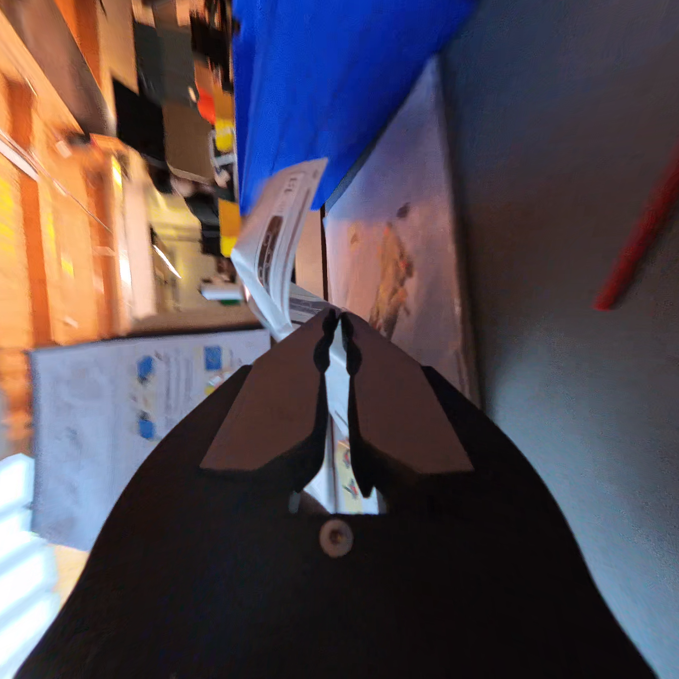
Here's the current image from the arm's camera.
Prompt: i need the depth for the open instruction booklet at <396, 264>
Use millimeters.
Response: around 212 mm

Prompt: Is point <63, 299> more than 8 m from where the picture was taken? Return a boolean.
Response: false

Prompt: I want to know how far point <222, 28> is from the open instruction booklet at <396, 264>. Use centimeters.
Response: around 478.0 cm

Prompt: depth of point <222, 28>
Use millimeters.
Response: around 3216 mm

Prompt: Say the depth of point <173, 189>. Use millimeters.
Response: around 2152 mm

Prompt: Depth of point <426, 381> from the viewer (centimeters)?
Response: around 8.9 cm

